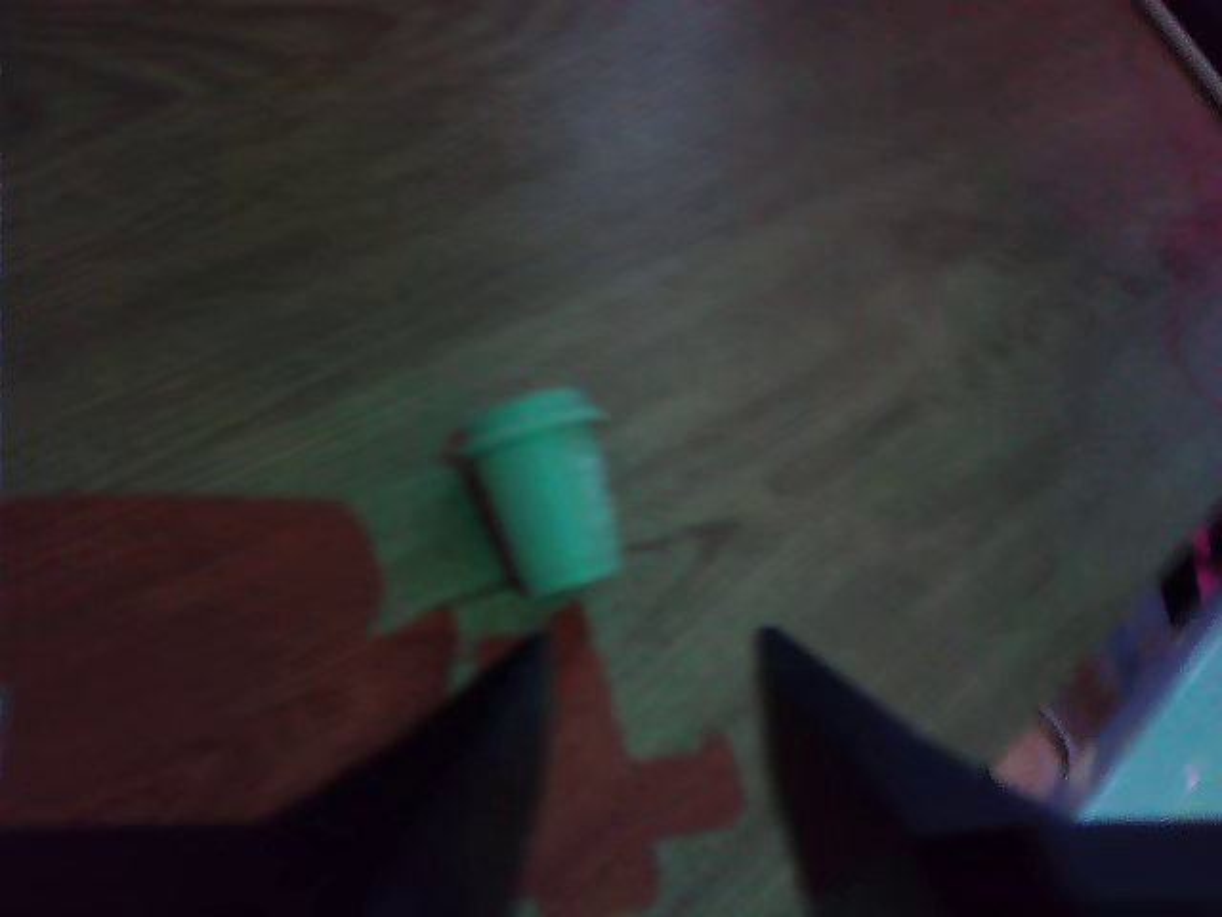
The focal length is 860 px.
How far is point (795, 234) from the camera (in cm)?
29.5
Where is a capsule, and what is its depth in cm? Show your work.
Position in the image: (547, 486)
Edges: (512, 399), (588, 583)
Size in the image = √((588 - 512)² + (583 - 399)²) = 199 px
Real size ≈ 4.4 cm
Distance = focal length · real size / size in the image = 860 · 4.4 / 199 = 19.0 cm
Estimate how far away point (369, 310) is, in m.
0.228
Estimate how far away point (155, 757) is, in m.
0.172
